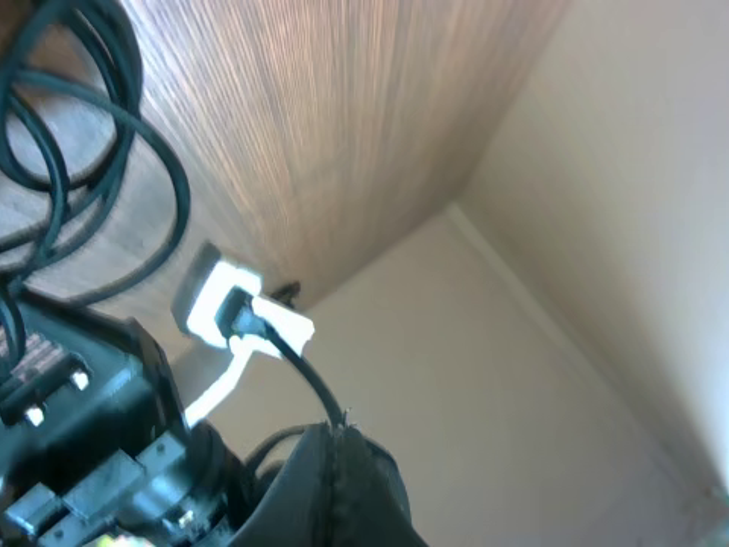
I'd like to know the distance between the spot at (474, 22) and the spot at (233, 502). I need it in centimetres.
38 centimetres
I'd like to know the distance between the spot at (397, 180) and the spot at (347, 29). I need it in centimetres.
34 centimetres
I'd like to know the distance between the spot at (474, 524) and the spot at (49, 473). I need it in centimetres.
88 centimetres
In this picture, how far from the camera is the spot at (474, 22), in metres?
0.40 metres
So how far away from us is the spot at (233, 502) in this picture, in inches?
9 inches
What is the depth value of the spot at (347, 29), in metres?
0.29 metres
